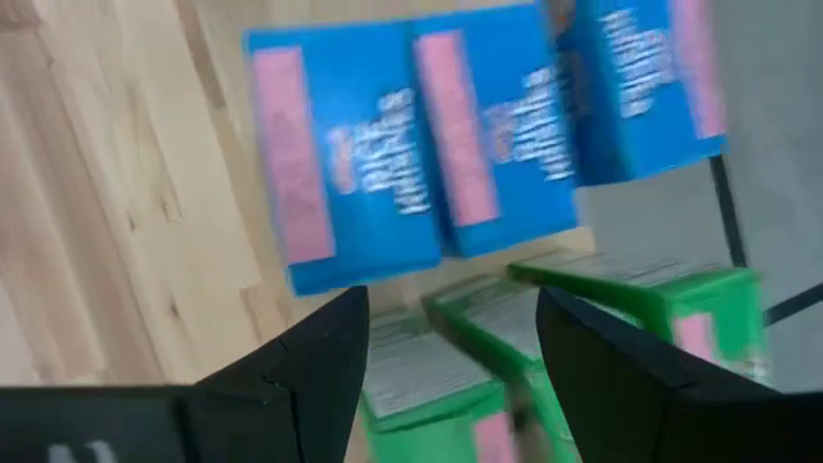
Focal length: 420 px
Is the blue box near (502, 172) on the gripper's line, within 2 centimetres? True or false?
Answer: false
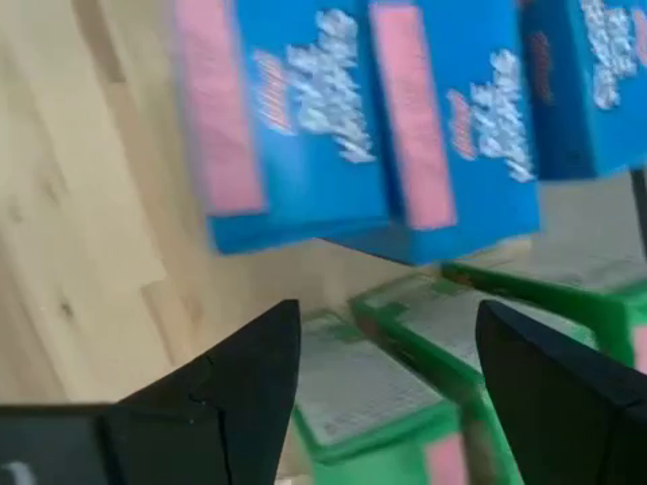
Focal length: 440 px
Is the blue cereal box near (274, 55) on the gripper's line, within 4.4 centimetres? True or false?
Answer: false
